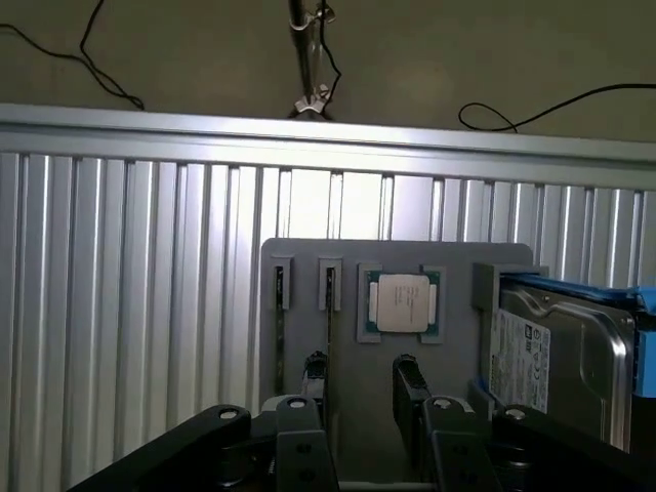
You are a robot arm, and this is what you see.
Between the holder @ (450, 256) and the slatted table @ (133, 288), how far is it in m? Roughly is fine. Answer in a sentence. Between the slatted table @ (133, 288) and the holder @ (450, 256), the distance is 0.24m.
is the camera less than 0.62m away from the ram @ (328, 318) Yes.
Measure the straight-line distance from the drive @ (559, 359) to pixel (81, 86). (Unit: m) Roughly is fine. Tell me briefly. The drive @ (559, 359) and pixel (81, 86) sit about 1.30m from each other.
What distance separates pixel (361, 199) from the camera in m? Roughly is fine. Tell me briefly. Pixel (361, 199) sits 0.31m from the camera.
What's the z-distance of the CPU @ (400, 303) from the camera in m? Roughly is fine. Tell me briefly. In camera coordinates, the CPU @ (400, 303) has a depth of 0.29m.
please estimate depth for the slatted table @ (133, 288)
(Unit: m) Roughly is fine. Tell me briefly. The camera is separated from the slatted table @ (133, 288) by 0.31m.
What depth does the camera see the drive @ (559, 359) at in m? Roughly is fine. Tell me briefly. The camera depth at the drive @ (559, 359) is 0.20m.
How far does pixel (89, 354) sit from the ram @ (328, 318) in m? Roughly is fine. Tell me briefly. The ram @ (328, 318) and pixel (89, 354) are 0.19m apart.
